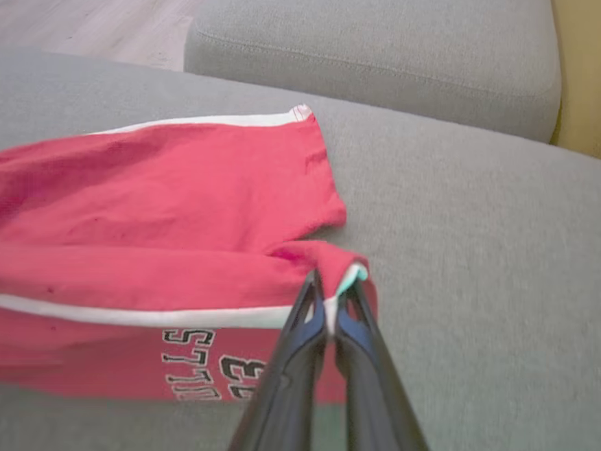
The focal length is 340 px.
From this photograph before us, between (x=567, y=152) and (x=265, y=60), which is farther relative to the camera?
(x=265, y=60)

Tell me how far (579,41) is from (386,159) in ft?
1.351

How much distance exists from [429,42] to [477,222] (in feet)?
1.026

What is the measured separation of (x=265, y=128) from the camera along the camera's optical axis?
31.4 centimetres

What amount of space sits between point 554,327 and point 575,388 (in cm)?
4.1

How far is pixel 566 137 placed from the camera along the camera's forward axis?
0.449m

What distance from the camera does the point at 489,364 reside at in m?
0.204

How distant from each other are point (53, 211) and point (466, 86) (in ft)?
1.519

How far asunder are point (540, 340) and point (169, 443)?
0.245m

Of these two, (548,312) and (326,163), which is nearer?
(548,312)

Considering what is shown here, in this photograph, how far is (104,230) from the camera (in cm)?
23.3

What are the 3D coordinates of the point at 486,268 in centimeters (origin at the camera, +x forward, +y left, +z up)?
(24.4, -14.1, -3.2)

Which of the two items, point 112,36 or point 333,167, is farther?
point 112,36

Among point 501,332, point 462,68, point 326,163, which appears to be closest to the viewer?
point 501,332

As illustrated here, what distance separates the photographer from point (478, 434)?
0.182 meters

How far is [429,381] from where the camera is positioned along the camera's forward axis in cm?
20.0

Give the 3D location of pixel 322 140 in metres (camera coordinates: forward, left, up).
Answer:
(0.304, -0.020, 0.075)

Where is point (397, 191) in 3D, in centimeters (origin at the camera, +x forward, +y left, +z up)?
(29.0, -8.4, 3.0)

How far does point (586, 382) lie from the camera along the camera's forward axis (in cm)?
19.7

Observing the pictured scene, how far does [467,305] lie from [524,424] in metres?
0.080

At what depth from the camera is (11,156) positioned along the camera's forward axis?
0.264 m

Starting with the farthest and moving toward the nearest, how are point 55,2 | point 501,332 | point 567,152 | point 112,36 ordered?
point 55,2 > point 112,36 > point 567,152 > point 501,332

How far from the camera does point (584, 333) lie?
0.215 m
